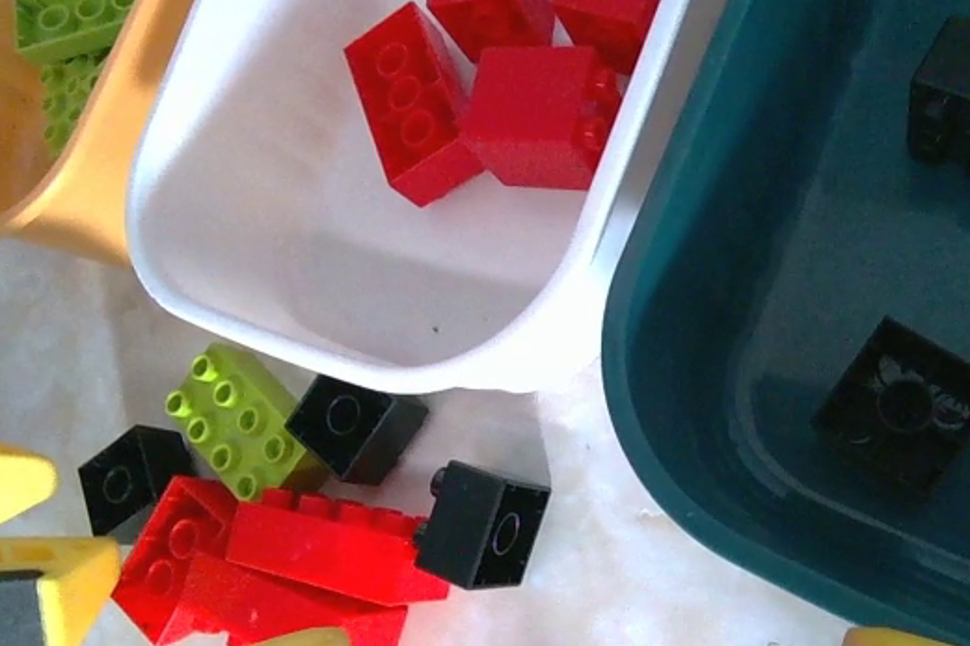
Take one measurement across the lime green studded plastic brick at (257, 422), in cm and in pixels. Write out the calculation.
Actual size: about 3.5 cm
Opposite edges: (208, 464), (289, 395)
Size in the image = sqrt((289 - 208)^2 + (464 - 395)^2) = 106 px
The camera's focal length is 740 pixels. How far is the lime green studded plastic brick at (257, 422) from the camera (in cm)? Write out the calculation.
Depth = focal length * actual size / size in the image = 740 * 3.5 / 106 = 24.4 cm
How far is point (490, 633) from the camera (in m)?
0.22
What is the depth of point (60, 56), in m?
0.31
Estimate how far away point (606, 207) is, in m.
0.16
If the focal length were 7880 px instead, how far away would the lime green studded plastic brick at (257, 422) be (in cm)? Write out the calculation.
Depth = focal length * actual size / size in the image = 7880 * 3.5 / 106 = 260.2 cm
